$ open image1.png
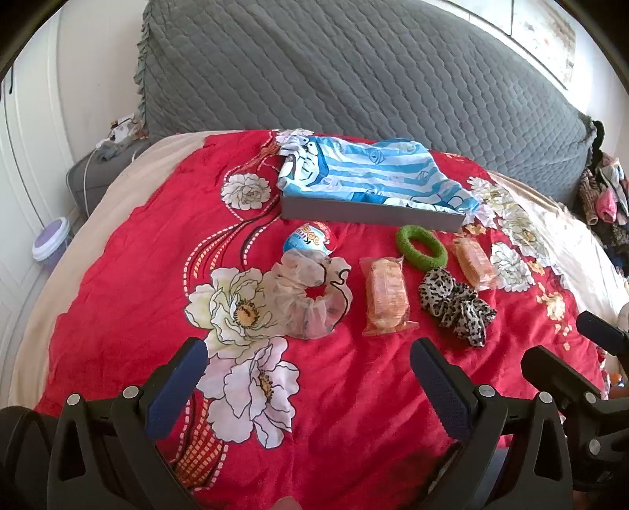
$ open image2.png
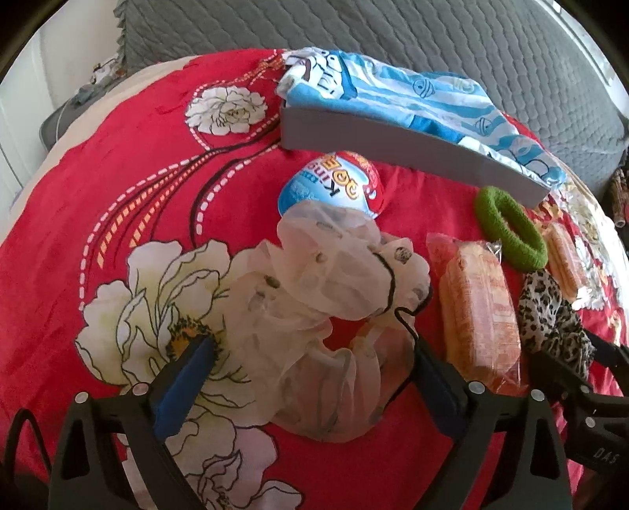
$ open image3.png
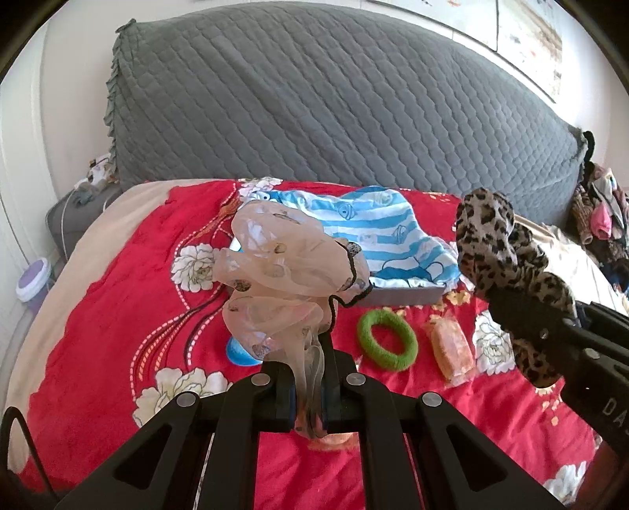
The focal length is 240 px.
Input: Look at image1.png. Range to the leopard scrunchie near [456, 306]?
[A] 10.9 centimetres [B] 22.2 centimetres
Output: [B] 22.2 centimetres
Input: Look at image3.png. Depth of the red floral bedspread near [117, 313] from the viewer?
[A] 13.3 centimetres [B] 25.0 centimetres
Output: [B] 25.0 centimetres
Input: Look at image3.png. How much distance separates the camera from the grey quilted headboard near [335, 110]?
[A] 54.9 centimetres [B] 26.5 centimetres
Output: [A] 54.9 centimetres
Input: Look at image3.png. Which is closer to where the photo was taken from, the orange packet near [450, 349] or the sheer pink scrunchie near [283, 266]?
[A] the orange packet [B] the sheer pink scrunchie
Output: [B] the sheer pink scrunchie
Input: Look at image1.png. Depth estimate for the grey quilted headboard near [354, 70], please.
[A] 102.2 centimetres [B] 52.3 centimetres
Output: [B] 52.3 centimetres
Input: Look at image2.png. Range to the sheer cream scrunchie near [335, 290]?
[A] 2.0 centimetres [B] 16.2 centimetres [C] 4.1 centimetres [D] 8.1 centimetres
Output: [D] 8.1 centimetres
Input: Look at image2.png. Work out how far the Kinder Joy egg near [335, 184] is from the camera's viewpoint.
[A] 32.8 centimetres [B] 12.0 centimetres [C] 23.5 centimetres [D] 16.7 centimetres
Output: [B] 12.0 centimetres
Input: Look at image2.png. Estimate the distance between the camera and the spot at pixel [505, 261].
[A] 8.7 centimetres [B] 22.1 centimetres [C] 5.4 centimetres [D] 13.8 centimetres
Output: [D] 13.8 centimetres
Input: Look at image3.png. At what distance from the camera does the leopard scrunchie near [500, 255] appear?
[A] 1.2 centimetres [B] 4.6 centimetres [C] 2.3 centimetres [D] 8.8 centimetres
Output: [D] 8.8 centimetres
